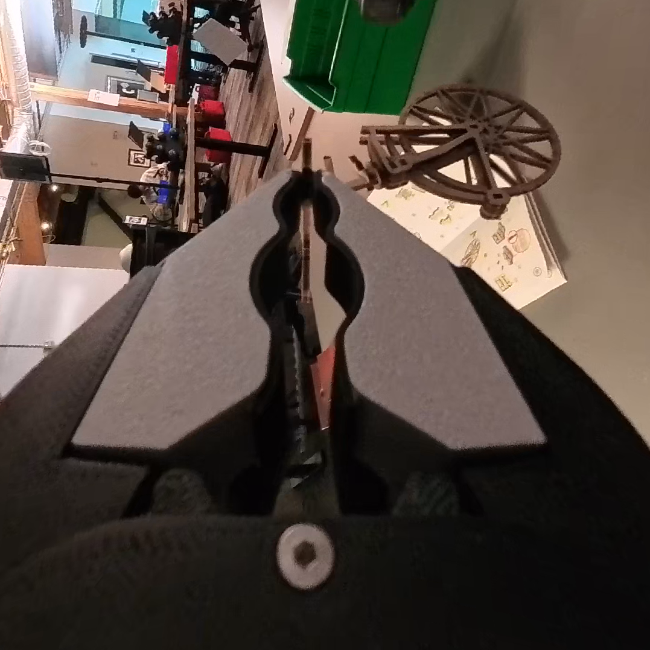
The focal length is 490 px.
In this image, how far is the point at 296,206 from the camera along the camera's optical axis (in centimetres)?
11.7

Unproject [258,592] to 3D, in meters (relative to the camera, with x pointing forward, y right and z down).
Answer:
(0.054, -0.007, 0.025)

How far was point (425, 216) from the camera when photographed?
1.471 ft

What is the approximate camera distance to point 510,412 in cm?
7.4

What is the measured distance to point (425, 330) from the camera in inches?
3.33

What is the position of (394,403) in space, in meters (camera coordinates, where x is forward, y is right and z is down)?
(0.074, 0.010, 0.010)

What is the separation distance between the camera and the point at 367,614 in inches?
2.09

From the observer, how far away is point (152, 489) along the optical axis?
65mm

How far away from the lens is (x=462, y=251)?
42.9 centimetres

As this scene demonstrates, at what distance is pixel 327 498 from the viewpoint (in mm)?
1306

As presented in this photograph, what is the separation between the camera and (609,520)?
64 millimetres
